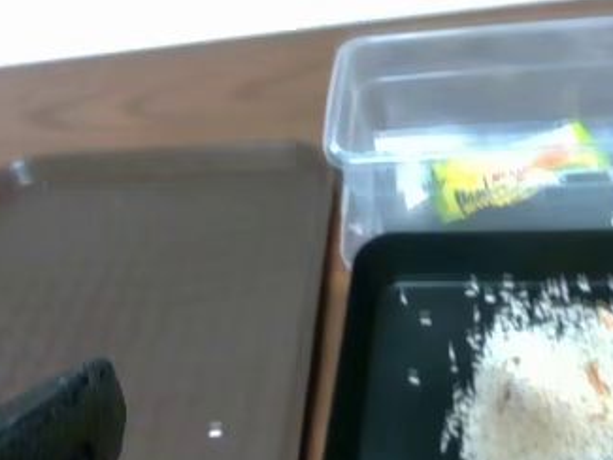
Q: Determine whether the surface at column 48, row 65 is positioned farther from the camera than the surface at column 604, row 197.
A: Yes.
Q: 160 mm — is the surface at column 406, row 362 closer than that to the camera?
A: No.
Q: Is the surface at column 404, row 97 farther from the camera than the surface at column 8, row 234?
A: No.
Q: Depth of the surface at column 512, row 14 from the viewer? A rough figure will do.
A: 595 mm.
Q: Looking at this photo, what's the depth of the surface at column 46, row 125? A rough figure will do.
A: 609 mm.
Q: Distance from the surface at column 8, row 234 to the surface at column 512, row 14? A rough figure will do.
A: 498 mm.
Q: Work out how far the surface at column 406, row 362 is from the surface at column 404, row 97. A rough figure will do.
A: 193 mm.
